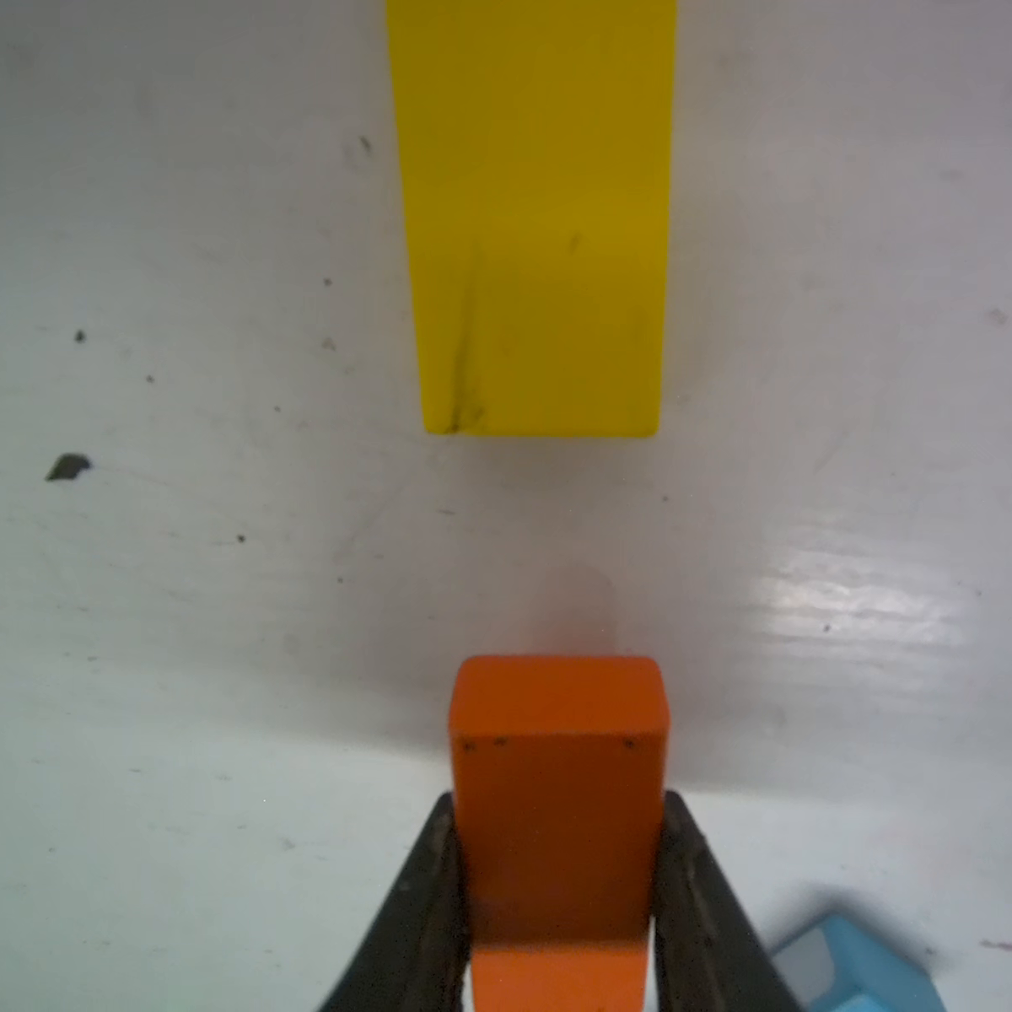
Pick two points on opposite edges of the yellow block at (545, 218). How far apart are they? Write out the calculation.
Real span ≈ 3.0 cm
Opposite edges: (406, 218), (667, 218)
Span in pixels = 667 - 406 = 261 px
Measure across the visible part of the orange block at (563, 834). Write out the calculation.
Real span ≈ 2.9 cm
Opposite edges: (459, 834), (659, 834)
Span in pixels = 659 - 459 = 200 px
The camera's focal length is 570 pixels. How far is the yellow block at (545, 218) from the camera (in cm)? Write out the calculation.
Distance from the camera = focal length · real span / span in pixels = 570 · 3.0 / 261 = 6.6 cm
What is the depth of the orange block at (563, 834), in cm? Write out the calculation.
Distance from the camera = focal length · real span / span in pixels = 570 · 2.9 / 200 = 8.3 cm
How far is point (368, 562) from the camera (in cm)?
9.6
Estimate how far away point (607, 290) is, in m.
0.066
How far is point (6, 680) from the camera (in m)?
0.113
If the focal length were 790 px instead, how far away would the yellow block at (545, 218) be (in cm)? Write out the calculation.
Distance from the camera = focal length · real span / span in pixels = 790 · 3.0 / 261 = 9.1 cm
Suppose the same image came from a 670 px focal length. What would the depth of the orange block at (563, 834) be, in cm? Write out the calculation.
Distance from the camera = focal length · real span / span in pixels = 670 · 2.9 / 200 = 9.7 cm
